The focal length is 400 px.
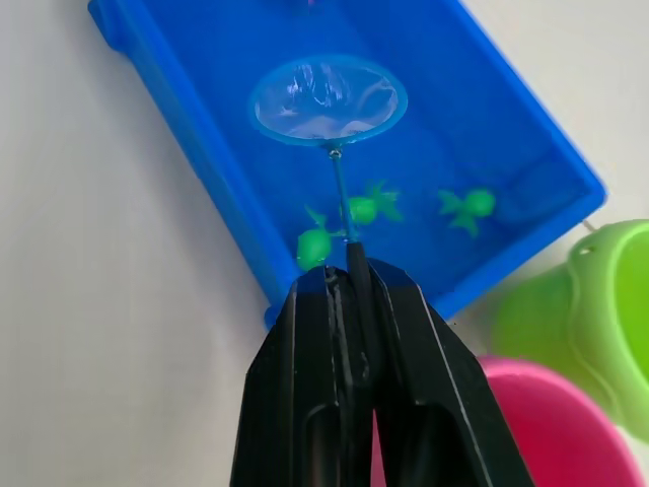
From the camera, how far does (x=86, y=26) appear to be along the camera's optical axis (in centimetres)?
23.5

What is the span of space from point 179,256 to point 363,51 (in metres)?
0.190

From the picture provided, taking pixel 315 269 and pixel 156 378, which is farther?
pixel 156 378

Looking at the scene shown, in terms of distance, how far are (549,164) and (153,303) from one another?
0.751 ft

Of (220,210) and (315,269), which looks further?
(220,210)

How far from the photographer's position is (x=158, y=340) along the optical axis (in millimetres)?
195

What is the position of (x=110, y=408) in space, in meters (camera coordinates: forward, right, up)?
(0.181, -0.099, -0.077)

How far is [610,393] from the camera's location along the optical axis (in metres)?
0.165

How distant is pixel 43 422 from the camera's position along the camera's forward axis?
0.175 meters

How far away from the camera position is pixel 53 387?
17.9 centimetres

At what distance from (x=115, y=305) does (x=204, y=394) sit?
0.062m

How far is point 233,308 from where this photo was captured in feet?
0.685

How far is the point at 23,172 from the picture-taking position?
0.204m

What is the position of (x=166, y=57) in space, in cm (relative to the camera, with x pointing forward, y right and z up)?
(18.2, -7.3, 8.5)

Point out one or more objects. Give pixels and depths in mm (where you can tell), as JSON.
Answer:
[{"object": "net", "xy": [329, 98]}, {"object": "tub", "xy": [184, 96], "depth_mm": 176}]

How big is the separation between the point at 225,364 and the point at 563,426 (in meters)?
0.154

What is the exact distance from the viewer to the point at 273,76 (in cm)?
19.6

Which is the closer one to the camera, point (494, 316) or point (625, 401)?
point (625, 401)
